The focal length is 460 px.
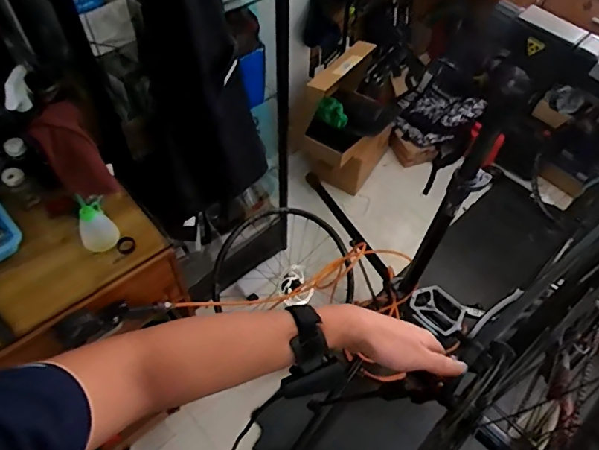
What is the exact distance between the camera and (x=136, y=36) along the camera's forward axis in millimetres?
906

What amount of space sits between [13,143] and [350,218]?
4.977ft

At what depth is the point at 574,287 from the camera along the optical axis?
2.200ft

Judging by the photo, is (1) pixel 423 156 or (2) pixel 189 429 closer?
(2) pixel 189 429

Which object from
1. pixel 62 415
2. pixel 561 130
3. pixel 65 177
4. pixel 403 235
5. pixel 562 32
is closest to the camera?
pixel 62 415

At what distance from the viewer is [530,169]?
82.87 inches

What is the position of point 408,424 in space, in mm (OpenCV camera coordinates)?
(346, 630, 1461)

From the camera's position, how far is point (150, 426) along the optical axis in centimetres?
142.5

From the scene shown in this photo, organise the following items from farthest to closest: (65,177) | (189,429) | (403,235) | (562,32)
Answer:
(403,235), (189,429), (65,177), (562,32)

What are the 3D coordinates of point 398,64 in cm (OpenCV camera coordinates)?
(48.2, -78.0, 224.7)

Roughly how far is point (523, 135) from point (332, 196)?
94.0 cm

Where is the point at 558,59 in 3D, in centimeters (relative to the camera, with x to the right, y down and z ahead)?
(116.3, -74.3, 207.2)

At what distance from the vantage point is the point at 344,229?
2.316 m

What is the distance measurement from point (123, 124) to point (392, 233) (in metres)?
1.627

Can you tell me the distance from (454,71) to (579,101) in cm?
57.6

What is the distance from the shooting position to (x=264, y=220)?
1.702 metres

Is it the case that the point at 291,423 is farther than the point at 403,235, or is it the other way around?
the point at 403,235

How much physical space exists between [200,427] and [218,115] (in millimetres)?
997

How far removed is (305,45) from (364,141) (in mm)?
501

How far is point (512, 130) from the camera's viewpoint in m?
2.187

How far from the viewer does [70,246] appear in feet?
3.019

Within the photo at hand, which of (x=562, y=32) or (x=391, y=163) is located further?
(x=391, y=163)

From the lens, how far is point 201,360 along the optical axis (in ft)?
1.410
